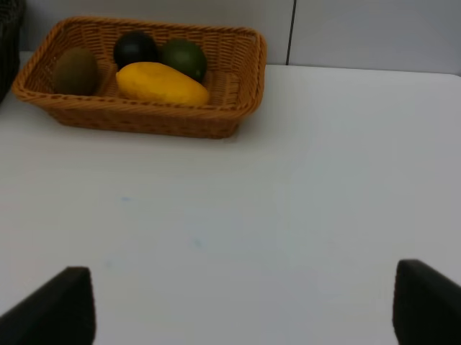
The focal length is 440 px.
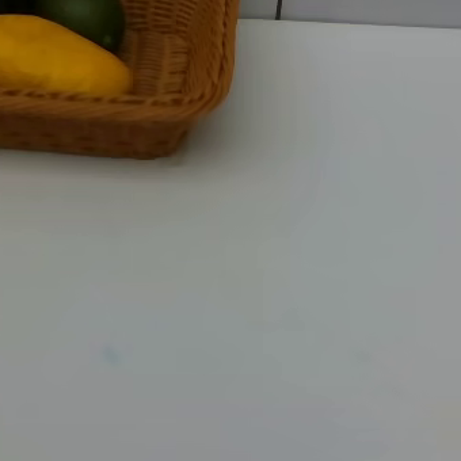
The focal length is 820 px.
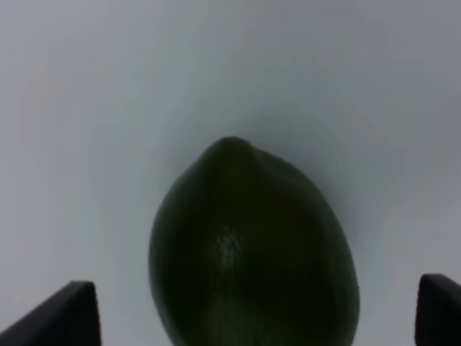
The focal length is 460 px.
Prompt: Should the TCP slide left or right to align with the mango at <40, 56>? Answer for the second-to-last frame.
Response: Left

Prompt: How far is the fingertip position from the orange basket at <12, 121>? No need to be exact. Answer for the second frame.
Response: 17 inches

